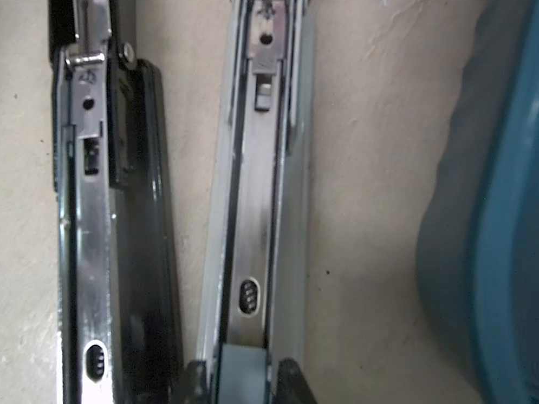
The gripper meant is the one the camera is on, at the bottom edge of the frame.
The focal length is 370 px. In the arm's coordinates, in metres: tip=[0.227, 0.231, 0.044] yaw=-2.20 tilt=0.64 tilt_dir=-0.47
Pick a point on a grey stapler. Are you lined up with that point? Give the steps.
Grey stapler: at (258, 195)
Where the gripper would land if lowered straight down: (239, 387)
Error right in the image ≈ 0.004 m
Error up in the image ≈ 0.047 m
Image right, in the arm's axes = (cos(yaw), sin(yaw)) = (cos(-2.20), sin(-2.20)) = (-0.589, -0.808)
Image up, in the arm's axes = (-sin(yaw), cos(yaw)) = (0.808, -0.589)
Move = error right * image right + error up * image up = 0.004 * (-0.589, -0.808) + 0.047 * (0.808, -0.589) = (0.036, -0.031) m
New position = tip + move = (0.227, 0.231) + (0.036, -0.031) = (0.263, 0.200) m
Length of the move = sqrt(0.036^2 + (-0.031)^2) = 0.048 m
Lined up (within 0.02 m)? 0.048 >= 0.02, so no
